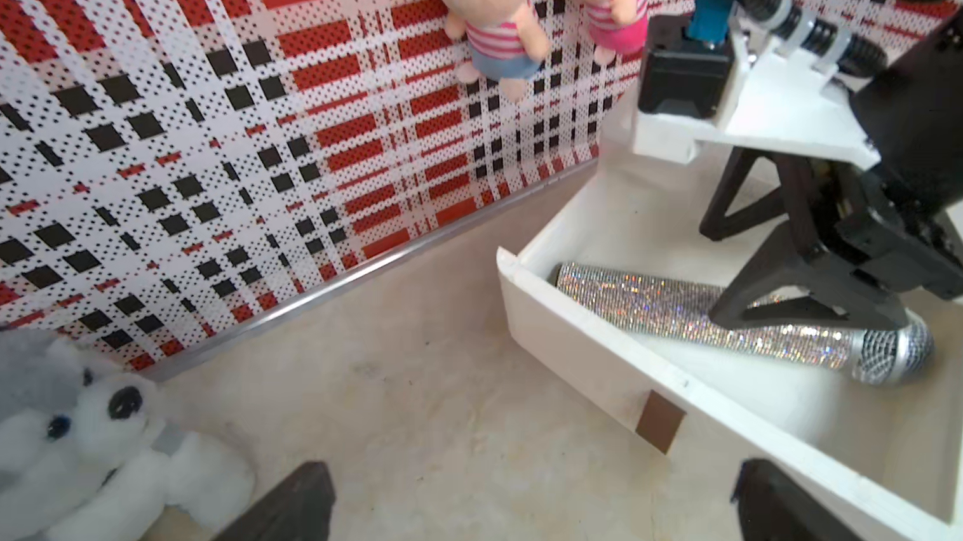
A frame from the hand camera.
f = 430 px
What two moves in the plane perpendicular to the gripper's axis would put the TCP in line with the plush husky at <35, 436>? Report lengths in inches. Left 11.4 in; down 4.7 in
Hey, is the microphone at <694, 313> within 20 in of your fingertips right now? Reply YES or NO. YES
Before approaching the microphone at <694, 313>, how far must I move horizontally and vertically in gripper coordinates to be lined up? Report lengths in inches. Right 4.2 in; down 3.2 in
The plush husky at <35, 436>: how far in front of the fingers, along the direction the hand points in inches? 4.4 in
